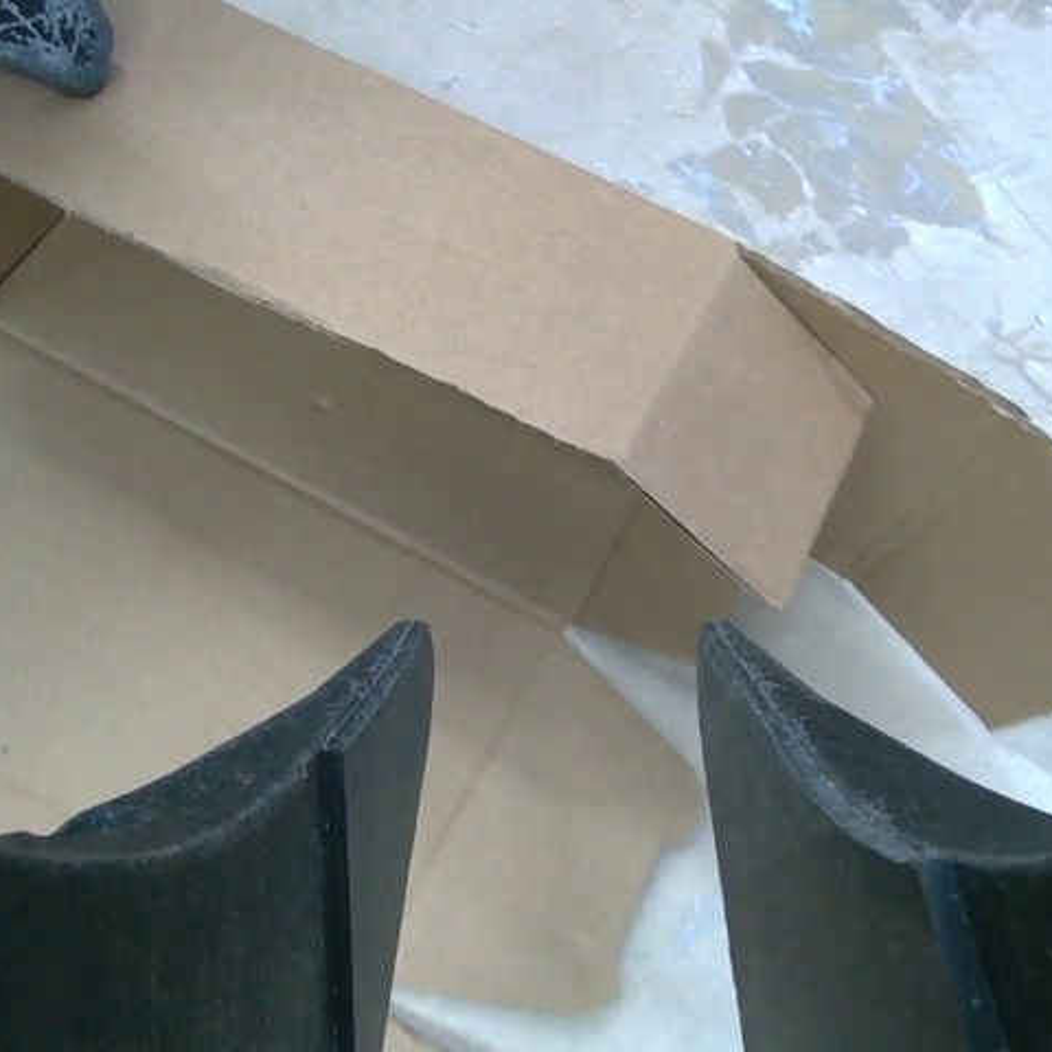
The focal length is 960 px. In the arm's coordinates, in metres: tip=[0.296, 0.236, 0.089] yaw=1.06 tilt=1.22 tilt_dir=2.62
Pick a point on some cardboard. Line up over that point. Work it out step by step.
Cardboard: pixel (364, 382)
Where the gripper would land: (551, 714)
Offset right in the picture ~ -0.049 m
Offset up in the picture ~ 0.084 m
Picture right, in the arm's axes = (cos(yaw), sin(yaw)) = (cos(1.06), sin(1.06)) = (0.489, 0.872)
Picture up, in the arm's axes = (-sin(yaw), cos(yaw)) = (-0.872, 0.489)
Move = offset right * picture right + offset up * picture up = -0.049 * (0.489, 0.872) + 0.084 * (-0.872, 0.489) = (-0.097, -0.002) m
Target = tip + move = (0.296, 0.236) + (-0.097, -0.002) = (0.199, 0.234) m
Length of the move = sqrt((-0.097)**2 + (-0.002)**2) = 0.097 m
Lined up already (within 0.02 m)? 0.097 >= 0.02, so no
